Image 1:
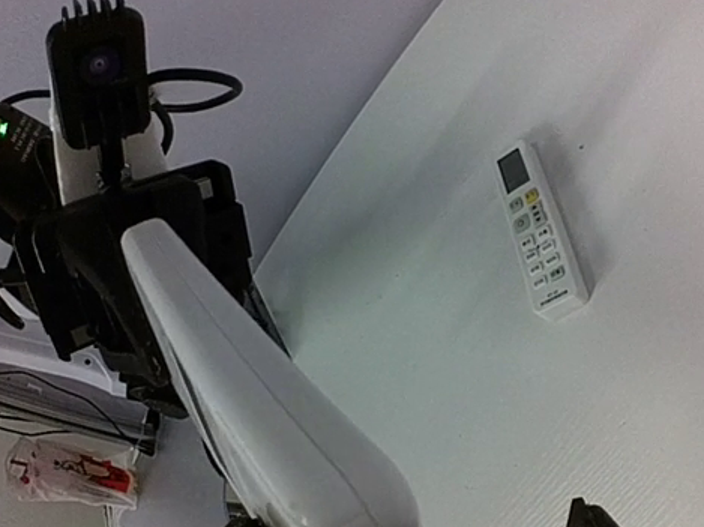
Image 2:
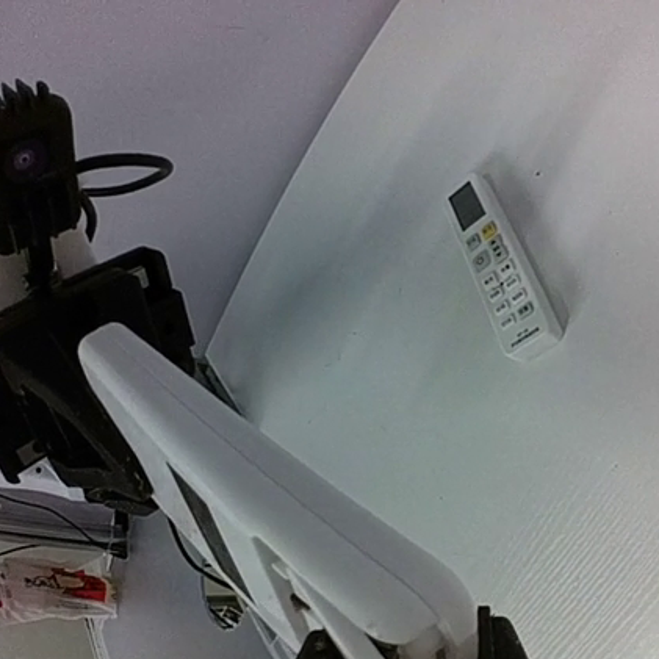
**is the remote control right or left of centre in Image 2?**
Right

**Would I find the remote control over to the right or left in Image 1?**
Right

